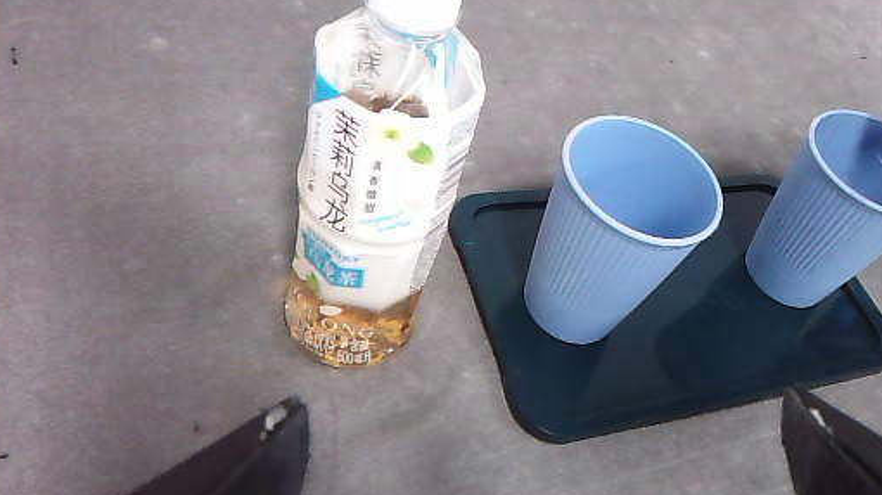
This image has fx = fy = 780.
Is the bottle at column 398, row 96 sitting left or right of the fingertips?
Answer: Left.
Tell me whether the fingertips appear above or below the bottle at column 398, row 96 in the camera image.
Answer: Below.
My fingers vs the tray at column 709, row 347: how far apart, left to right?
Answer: Right: 9.4 cm.
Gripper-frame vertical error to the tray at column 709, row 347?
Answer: Down: 15.4 cm.
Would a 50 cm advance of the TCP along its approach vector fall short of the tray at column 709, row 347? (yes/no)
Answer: No.
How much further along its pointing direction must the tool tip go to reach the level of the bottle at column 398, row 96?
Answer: 16.0 cm.
